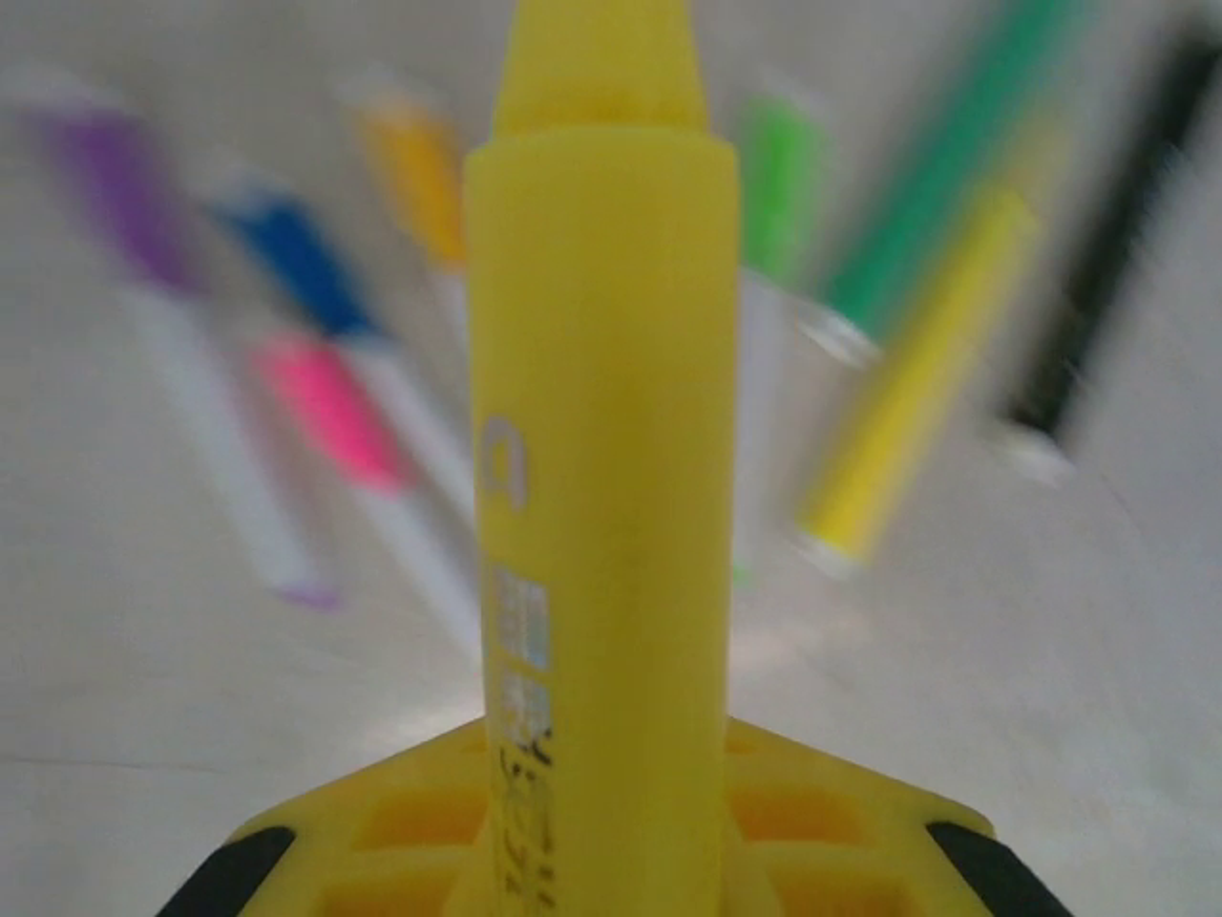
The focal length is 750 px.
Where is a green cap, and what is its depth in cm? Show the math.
Pixel: (774, 182)
Endpoints: (779, 96), (779, 279)
Span in pixels = 279 - 96 = 183 px
True span: about 4.2 cm
Distance = focal length * true span / span in pixels = 750 * 4.2 / 183 = 17.2 cm
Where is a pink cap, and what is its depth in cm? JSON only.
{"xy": [327, 409], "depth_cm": 15.7}
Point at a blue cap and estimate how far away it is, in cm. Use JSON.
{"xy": [296, 258], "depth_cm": 15.1}
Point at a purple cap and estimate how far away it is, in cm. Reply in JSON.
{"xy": [115, 182], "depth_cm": 14.3}
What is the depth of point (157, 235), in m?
0.147
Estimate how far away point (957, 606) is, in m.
0.212
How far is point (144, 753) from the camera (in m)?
0.175
